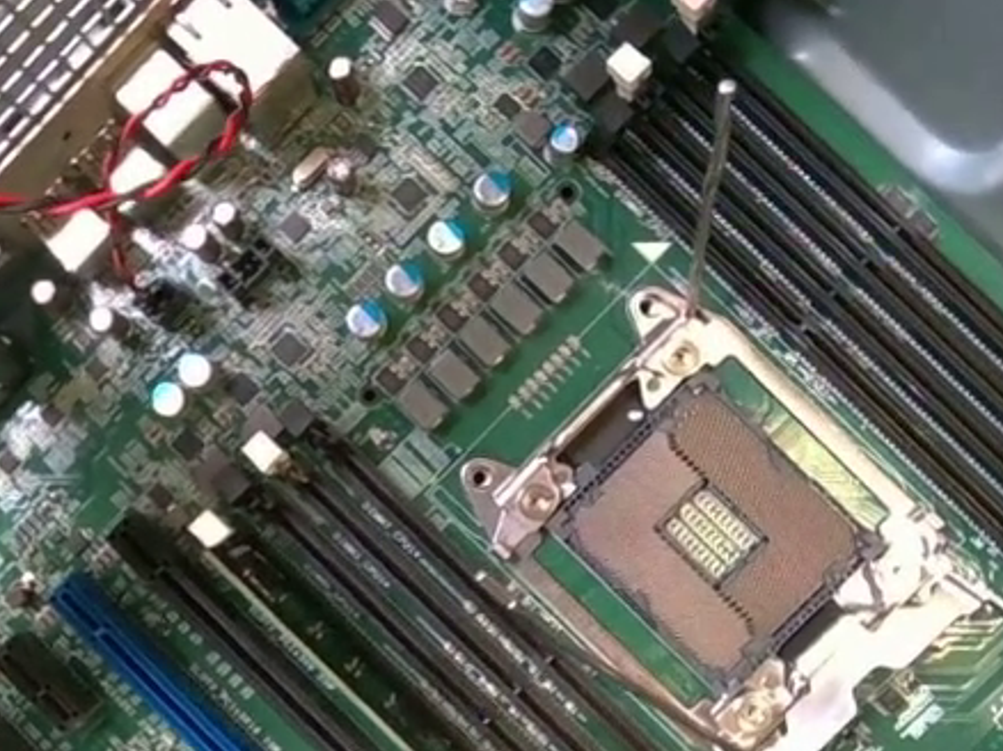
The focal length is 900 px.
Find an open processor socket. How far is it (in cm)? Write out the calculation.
Pixel: (708, 514)
Edges: (597, 658), (836, 419)
Size in pixels = sqrt((836 - 597)**2 + (658 - 419)**2) = 338 px
Physical size ~ 7.9 cm
Distance from the camera = focal length * physical size / size in pixels = 900 * 7.9 / 338 = 21.0 cm
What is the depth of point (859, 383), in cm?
20.5
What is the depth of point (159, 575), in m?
0.21
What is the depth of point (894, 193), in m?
0.21
